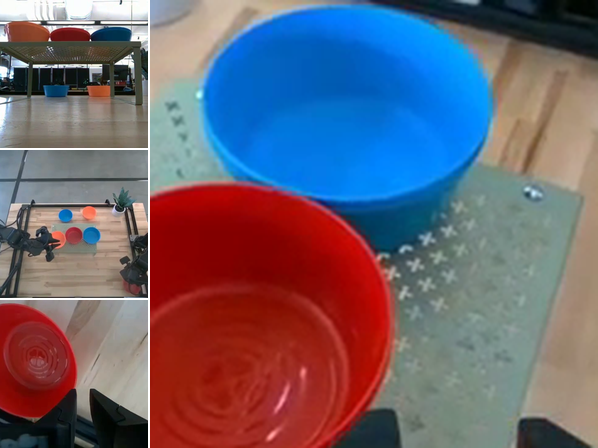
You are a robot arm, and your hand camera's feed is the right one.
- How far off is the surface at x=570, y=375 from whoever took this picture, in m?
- about 0.464 metres
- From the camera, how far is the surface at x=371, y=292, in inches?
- about 10.9 inches
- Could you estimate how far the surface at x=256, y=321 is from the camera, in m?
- about 0.310 metres
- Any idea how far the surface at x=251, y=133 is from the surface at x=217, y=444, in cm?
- about 14.6 centimetres
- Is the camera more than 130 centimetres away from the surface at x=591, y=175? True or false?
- false
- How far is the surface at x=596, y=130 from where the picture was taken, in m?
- about 0.606 metres
